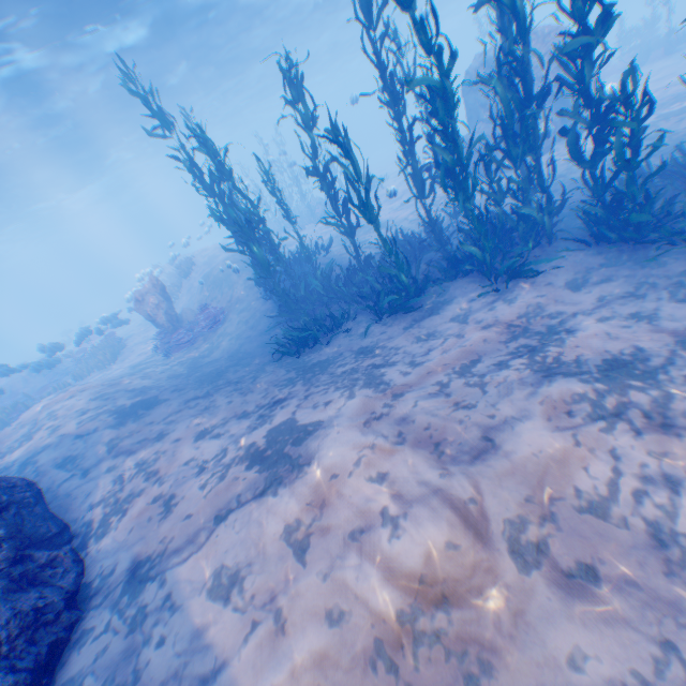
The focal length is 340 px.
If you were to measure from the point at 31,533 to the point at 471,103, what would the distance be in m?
21.6

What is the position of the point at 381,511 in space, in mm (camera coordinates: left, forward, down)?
(-401, 3615, 1779)

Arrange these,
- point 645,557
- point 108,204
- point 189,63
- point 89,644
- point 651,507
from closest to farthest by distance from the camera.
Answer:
point 645,557, point 651,507, point 89,644, point 189,63, point 108,204

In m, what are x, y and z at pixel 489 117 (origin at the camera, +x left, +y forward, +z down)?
(-3.02, 7.08, -4.66)

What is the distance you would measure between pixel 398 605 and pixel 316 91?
2733 inches

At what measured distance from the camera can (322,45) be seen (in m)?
34.5

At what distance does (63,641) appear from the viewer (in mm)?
3850

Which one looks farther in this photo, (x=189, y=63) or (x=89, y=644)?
(x=189, y=63)

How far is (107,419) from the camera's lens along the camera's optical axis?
795 centimetres

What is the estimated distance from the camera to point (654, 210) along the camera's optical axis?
7098 mm

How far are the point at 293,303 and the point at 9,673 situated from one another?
28.2 feet

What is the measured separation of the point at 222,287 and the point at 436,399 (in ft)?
43.3

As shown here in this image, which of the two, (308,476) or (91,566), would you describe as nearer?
(308,476)

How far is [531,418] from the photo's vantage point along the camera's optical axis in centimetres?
408

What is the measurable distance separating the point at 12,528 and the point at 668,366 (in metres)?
8.71

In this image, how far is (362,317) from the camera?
9.45m

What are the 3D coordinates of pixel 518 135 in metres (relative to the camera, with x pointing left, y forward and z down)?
(-3.70, 7.25, -4.38)

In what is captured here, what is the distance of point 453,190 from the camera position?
7395 millimetres

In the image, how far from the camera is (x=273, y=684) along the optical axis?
297 centimetres

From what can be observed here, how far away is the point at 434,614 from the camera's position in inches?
118

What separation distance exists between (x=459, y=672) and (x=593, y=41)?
28.6 feet

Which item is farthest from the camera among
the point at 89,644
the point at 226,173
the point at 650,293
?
the point at 226,173
